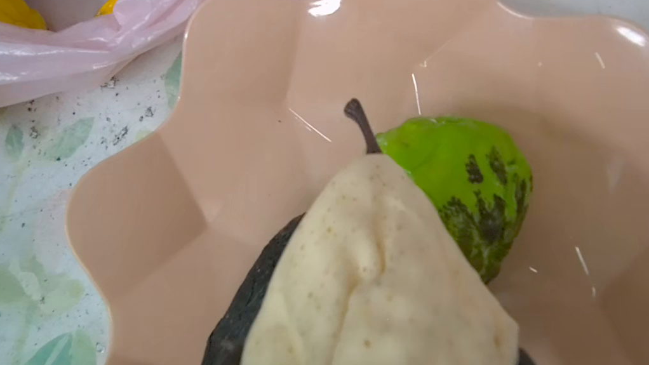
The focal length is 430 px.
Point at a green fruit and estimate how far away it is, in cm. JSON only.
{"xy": [470, 181], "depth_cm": 14.8}
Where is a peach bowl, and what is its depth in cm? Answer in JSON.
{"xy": [635, 122], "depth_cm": 16.4}
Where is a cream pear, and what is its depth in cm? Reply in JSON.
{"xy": [372, 306], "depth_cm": 7.6}
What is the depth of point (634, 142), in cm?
16.5
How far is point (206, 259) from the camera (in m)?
0.20
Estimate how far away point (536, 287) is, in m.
0.19
